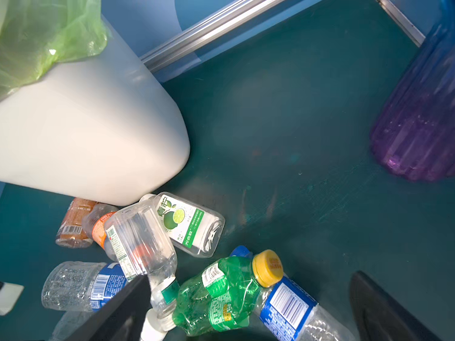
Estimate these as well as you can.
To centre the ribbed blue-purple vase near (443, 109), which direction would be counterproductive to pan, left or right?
left
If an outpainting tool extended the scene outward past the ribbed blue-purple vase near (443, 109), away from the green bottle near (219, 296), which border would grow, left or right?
right
